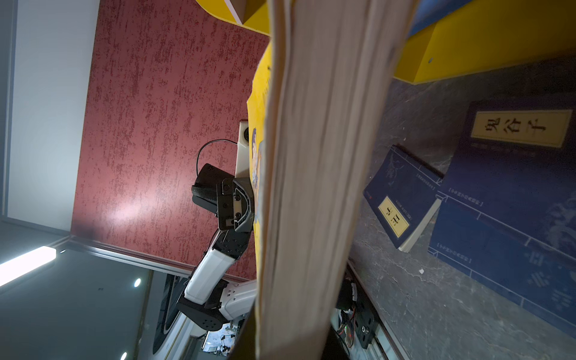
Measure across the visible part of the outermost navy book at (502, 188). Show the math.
Physical span ≈ 19.9 cm
Opposite edges: (502, 99), (502, 295)
Span in pixels = 295 - 99 = 196 px
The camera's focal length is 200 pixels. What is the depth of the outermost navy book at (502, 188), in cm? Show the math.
Depth = focal length * physical span / span in pixels = 200 * 19.9 / 196 = 20.3 cm
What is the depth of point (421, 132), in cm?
39.5
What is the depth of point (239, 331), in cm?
6.6
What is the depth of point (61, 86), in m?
0.682
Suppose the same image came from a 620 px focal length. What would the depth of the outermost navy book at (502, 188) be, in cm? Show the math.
Depth = focal length * physical span / span in pixels = 620 * 19.9 / 196 = 62.9 cm
